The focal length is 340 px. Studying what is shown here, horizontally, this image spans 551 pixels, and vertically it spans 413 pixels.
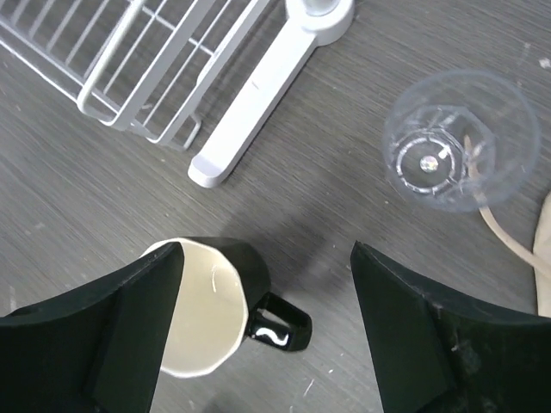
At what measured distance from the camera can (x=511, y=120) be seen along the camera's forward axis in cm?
20.1

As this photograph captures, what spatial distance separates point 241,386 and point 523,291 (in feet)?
0.81

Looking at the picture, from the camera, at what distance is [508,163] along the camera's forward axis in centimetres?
20.7

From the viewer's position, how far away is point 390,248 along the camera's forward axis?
284 mm

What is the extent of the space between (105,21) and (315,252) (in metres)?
0.33

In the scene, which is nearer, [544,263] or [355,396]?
[544,263]

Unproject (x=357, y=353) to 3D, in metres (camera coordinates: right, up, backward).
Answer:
(0.074, -0.122, -0.286)

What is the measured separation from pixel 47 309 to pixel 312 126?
10.31 inches

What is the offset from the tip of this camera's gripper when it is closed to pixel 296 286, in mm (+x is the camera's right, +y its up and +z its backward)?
(25, -49, -151)

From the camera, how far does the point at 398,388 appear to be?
0.319 feet

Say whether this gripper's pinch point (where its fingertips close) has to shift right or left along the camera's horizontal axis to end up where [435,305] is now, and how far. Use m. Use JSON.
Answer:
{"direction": "right", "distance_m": 0.041}

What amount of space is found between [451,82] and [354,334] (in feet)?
0.67

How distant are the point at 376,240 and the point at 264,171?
4.56 inches

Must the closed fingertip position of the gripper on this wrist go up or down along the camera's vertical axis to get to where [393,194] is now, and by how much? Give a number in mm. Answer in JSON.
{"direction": "up", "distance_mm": 32}

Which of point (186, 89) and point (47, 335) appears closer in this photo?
point (47, 335)

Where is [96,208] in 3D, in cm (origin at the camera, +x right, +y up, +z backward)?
(-18.1, 0.2, -35.0)

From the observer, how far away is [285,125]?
0.31 meters

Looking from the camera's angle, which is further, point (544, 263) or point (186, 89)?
point (186, 89)

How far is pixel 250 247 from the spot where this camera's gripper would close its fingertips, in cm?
16.2

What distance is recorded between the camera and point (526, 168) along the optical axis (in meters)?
0.19

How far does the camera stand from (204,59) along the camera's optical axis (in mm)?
329

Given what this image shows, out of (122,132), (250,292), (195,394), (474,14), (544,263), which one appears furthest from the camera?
(122,132)

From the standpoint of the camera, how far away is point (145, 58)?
344 mm

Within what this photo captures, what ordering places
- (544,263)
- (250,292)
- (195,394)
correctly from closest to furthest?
1. (250,292)
2. (544,263)
3. (195,394)

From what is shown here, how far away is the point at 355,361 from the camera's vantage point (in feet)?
0.94

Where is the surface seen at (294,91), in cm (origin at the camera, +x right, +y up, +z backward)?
(2.2, 10.8, -30.7)

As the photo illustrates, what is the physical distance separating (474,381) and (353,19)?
0.31m
